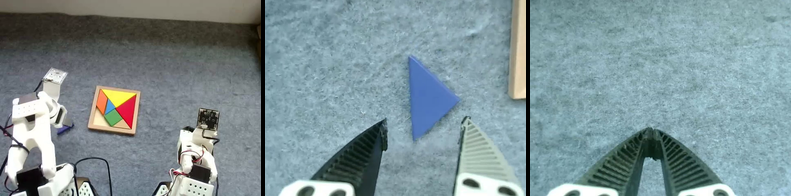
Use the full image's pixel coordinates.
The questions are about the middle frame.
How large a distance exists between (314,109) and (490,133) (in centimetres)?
14.0

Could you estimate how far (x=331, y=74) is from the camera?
0.479 ft

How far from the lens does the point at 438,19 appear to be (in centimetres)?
12.6

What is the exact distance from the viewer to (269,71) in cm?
15.1

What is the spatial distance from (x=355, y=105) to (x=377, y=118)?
0.066 ft

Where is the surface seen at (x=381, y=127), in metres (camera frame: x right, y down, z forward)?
(-0.009, 0.019, 0.120)

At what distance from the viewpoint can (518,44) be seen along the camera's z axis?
11.8cm

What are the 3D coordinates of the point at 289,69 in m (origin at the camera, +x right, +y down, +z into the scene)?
(-0.080, -0.021, 0.148)

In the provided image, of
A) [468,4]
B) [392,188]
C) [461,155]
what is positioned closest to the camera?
[461,155]

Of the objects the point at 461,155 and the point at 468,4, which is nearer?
the point at 461,155

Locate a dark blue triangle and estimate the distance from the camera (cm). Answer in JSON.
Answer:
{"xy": [428, 97], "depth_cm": 14.0}

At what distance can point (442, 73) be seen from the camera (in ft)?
0.45

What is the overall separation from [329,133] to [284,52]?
0.07 meters

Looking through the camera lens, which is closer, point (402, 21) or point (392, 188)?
point (402, 21)

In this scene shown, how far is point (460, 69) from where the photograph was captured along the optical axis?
0.14 meters

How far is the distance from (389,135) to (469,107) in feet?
0.22

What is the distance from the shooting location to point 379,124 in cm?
12.2

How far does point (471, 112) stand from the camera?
145 millimetres
